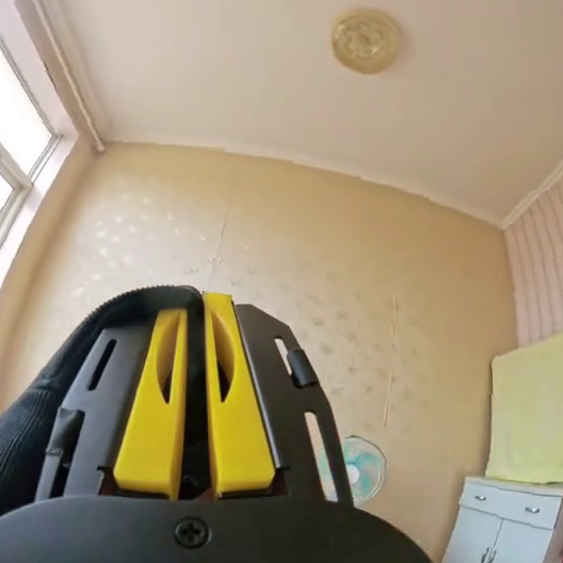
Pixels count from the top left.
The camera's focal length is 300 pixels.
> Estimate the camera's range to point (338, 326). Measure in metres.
~2.318 metres.
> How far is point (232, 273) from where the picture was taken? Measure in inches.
~92.4 inches.
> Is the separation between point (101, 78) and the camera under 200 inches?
Yep.
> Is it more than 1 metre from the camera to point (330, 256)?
Yep.
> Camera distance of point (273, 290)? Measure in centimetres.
~233.9 centimetres.
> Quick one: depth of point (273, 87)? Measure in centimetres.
~224.2 centimetres.
